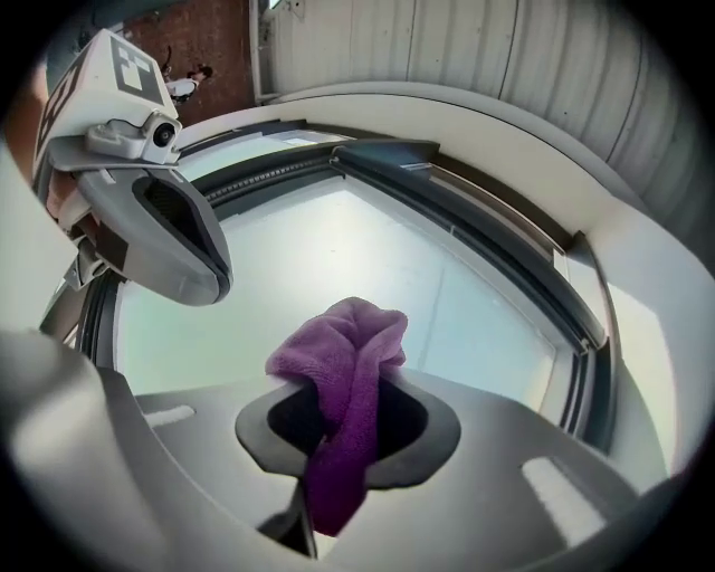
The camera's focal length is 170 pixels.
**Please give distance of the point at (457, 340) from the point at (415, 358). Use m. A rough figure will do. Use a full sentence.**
The direct distance between the point at (457, 340) and the point at (415, 358) works out to 0.08 m.

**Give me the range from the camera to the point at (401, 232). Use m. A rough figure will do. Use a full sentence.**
Judging by eye, the point at (401, 232) is 0.39 m from the camera.

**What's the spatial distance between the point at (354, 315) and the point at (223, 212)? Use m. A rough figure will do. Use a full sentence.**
The Euclidean distance from the point at (354, 315) to the point at (223, 212) measures 0.46 m.

